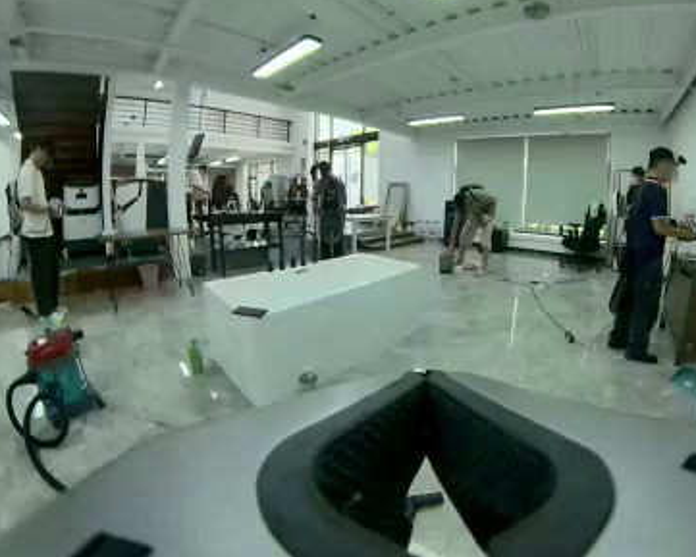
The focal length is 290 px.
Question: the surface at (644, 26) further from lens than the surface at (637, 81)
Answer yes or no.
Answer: no

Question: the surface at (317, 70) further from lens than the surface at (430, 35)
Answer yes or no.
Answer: yes

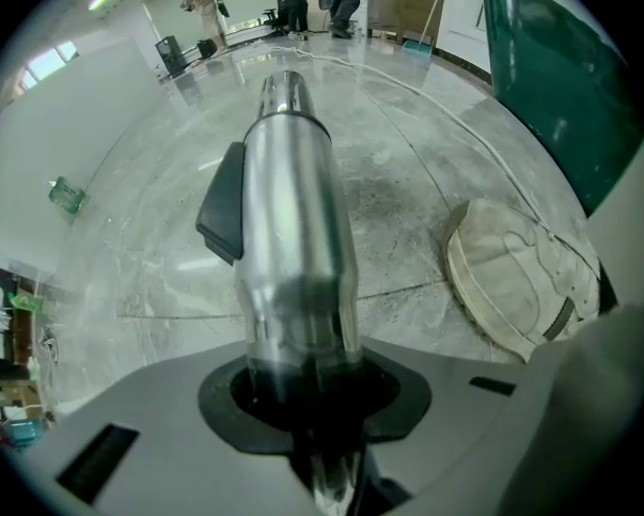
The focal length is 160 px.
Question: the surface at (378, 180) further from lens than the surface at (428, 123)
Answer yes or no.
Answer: no

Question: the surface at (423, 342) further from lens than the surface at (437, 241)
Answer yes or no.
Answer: no

